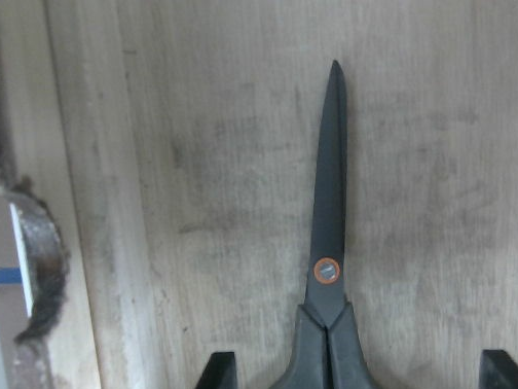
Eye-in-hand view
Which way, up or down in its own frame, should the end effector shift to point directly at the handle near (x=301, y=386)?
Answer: down
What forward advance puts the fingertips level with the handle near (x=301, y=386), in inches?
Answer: 1.3 inches
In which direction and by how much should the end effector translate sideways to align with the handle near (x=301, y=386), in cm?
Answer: left 2.2 centimetres
